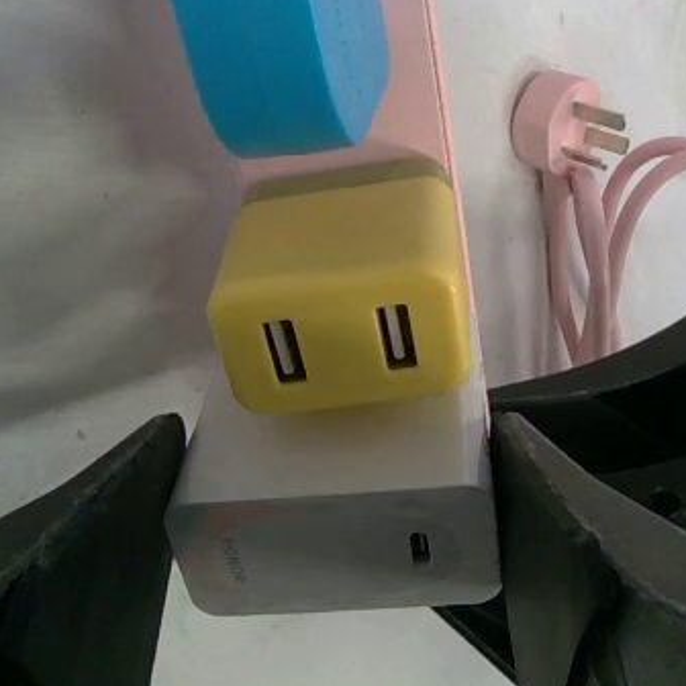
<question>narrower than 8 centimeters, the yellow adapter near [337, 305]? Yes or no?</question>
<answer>Yes.</answer>
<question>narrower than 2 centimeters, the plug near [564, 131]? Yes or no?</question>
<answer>No.</answer>
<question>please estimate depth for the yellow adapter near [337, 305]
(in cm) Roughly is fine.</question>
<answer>About 12 centimeters.</answer>
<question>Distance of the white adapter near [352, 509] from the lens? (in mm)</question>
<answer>About 121 millimeters.</answer>
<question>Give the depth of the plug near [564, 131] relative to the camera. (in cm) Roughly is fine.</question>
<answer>About 29 centimeters.</answer>
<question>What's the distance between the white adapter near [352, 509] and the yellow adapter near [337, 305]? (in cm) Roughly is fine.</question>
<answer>About 3 centimeters.</answer>
